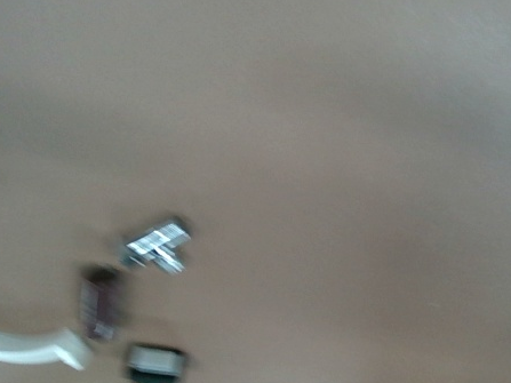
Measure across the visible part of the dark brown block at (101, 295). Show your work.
Physical span: about 6.6 cm
Opposite edges: (99, 341), (103, 267)
Span in the image = sqrt((103 - 99)^2 + (341 - 267)^2) = 74 px
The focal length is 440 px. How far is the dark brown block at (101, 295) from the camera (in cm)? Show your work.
Depth = focal length * physical span / span in the image = 440 * 6.6 / 74 = 39.2 cm
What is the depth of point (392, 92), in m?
0.332
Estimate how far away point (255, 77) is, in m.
0.318
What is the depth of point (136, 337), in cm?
42.0
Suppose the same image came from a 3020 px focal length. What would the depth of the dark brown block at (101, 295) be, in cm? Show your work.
Depth = focal length * physical span / span in the image = 3020 * 6.6 / 74 = 269.4 cm
